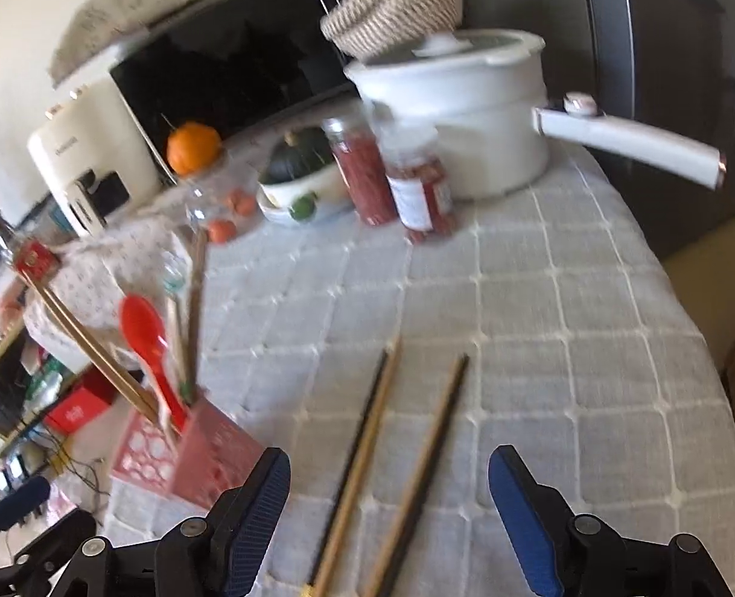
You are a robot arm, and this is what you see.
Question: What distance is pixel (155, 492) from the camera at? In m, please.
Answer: About 0.17 m.

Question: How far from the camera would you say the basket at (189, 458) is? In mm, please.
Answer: About 193 mm.

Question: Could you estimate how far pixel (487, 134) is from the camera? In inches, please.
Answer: About 14 in.

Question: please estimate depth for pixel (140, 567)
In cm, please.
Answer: About 6 cm.

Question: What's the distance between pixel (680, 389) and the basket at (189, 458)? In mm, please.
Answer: About 344 mm.

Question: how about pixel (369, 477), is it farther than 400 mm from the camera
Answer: No.

